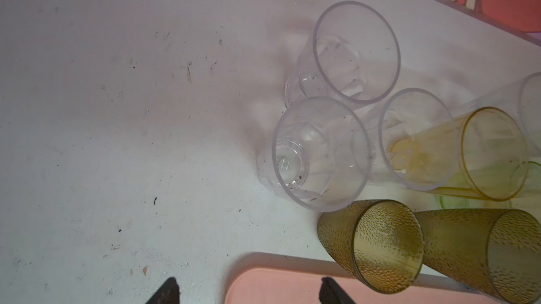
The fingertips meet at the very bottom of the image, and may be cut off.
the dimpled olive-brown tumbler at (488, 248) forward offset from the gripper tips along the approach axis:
7.1 cm
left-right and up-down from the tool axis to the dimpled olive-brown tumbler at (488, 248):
Right: 20.4 cm and down: 5.0 cm
